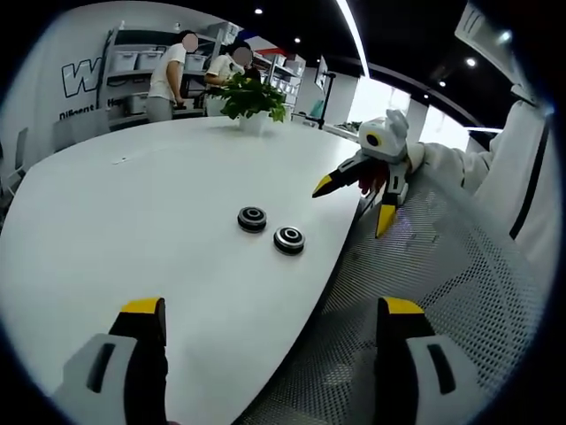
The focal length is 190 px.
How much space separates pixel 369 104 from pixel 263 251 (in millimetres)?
5691

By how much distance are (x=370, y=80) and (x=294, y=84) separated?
2314 mm

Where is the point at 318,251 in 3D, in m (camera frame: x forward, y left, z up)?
(0.267, -0.058, -0.053)

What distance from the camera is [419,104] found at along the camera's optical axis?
337.5cm

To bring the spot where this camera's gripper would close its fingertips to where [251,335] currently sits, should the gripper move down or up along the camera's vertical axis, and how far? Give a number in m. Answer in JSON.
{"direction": "down", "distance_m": 0.055}

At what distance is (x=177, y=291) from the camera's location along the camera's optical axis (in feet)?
0.543

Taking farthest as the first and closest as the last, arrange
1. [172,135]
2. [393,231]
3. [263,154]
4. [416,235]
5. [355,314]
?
1. [172,135]
2. [263,154]
3. [393,231]
4. [416,235]
5. [355,314]

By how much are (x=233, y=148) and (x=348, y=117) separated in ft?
17.356

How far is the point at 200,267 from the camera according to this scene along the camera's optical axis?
0.199m

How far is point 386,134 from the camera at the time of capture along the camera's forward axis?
0.221 meters

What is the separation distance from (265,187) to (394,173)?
260 mm

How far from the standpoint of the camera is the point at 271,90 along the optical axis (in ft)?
2.506

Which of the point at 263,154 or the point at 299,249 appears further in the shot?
the point at 263,154

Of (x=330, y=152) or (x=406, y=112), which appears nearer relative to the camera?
(x=330, y=152)

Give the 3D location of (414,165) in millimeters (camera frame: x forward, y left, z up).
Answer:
(265, -246, 92)

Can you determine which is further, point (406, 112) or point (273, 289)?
point (406, 112)

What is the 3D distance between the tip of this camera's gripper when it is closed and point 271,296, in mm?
82

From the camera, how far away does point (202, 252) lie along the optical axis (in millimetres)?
219

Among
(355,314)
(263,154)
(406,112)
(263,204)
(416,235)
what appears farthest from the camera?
(406,112)

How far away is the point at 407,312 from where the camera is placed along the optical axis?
7.2 cm

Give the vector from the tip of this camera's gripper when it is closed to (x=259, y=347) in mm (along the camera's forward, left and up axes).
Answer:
(25, 22, -63)

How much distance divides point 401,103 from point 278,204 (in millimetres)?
5681

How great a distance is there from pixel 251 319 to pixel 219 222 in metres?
0.156

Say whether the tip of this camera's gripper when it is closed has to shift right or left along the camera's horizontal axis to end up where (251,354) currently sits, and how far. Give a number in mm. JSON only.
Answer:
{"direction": "left", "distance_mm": 28}

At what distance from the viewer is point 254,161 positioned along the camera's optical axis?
52.0cm

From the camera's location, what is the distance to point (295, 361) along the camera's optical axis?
139 mm

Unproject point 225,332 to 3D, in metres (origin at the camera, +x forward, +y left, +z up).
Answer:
(0.145, 0.051, -0.110)
